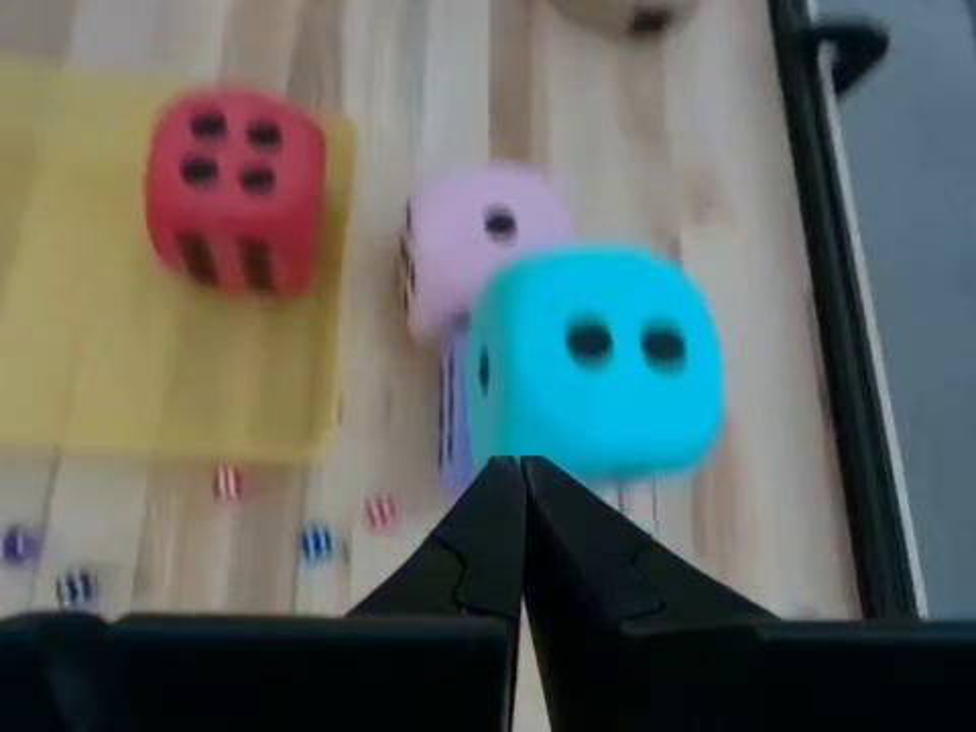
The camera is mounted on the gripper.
<question>If the red die @ (236,155) and the pink die @ (489,216) were packed in a box in reverse order from how the photo shows them, which side would the pink die @ (489,216) be on, right or left?</question>
<answer>left</answer>
<question>If the red die @ (236,155) were pushed sideways toward the image's middle, would it go right or left?</question>
<answer>right</answer>
<question>To push the purple die @ (19,537) closer to the cyan die @ (592,375), which way in the camera image should the gripper shove it, right or left?</question>
<answer>right</answer>
<question>If you read the image row by row starting at the bottom edge, which of the purple die @ (19,537) or the red die @ (236,155) comes up first?</question>
<answer>the purple die</answer>
<question>Pulled directly away from the camera, would the cyan die @ (592,375) lead the way ahead of the pink die @ (489,216)?</question>
<answer>no</answer>
<question>If the arm must stay on the far side of the purple die @ (19,537) from the pink die @ (489,216), which side of the purple die @ (19,537) should it be on, left or right?</question>
<answer>left</answer>
